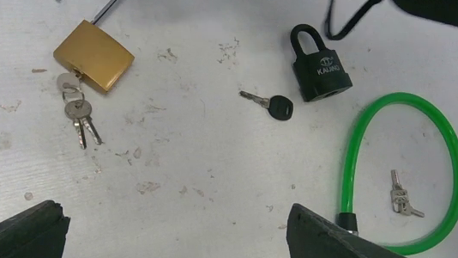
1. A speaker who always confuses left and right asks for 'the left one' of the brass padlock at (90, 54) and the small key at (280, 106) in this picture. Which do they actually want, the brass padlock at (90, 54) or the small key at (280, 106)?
The small key.
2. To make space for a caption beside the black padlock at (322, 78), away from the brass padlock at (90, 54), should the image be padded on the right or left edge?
Right.
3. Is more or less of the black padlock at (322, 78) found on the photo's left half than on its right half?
Less.
